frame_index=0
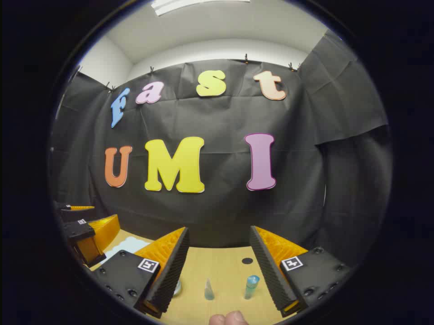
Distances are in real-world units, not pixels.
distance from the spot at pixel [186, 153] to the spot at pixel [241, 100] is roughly nineteen inches
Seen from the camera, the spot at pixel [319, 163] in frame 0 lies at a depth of twenty-nine inches.
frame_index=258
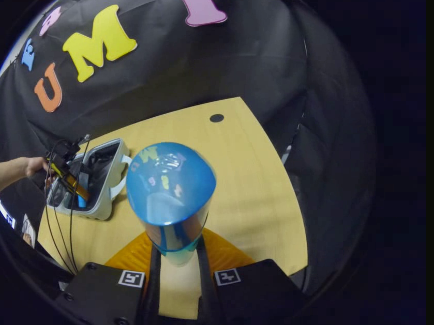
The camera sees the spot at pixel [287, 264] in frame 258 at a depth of eleven inches.
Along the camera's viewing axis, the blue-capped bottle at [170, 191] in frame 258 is two inches out.
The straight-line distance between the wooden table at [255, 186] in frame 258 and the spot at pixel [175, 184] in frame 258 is fifteen inches.
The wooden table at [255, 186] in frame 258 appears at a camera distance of seventeen inches.
